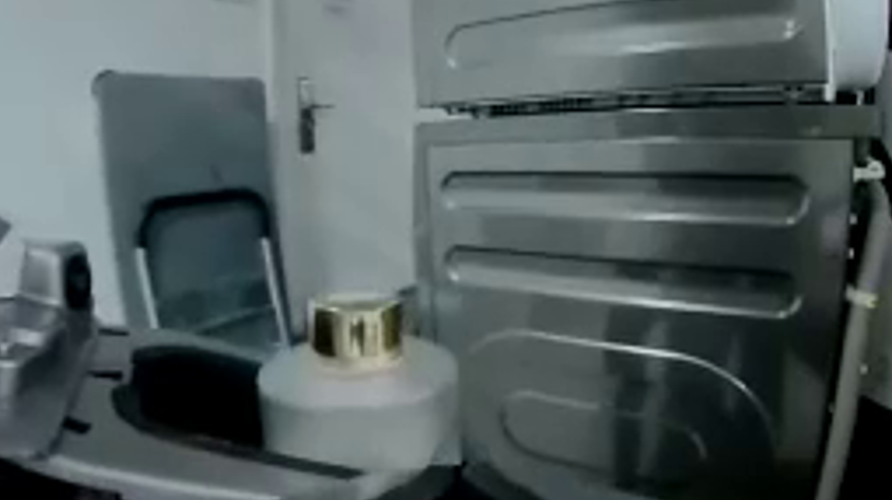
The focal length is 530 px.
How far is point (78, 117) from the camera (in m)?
1.439
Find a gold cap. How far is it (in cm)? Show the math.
Pixel: (351, 330)
Edges: (313, 332), (400, 332)
Apparent size = 400 - 313 = 87 px
Physical size ≈ 2.8 cm
Distance from the camera = focal length · physical size / apparent size = 530 · 2.8 / 87 = 17.1 cm
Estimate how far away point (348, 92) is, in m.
2.415
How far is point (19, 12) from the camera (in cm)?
125.4
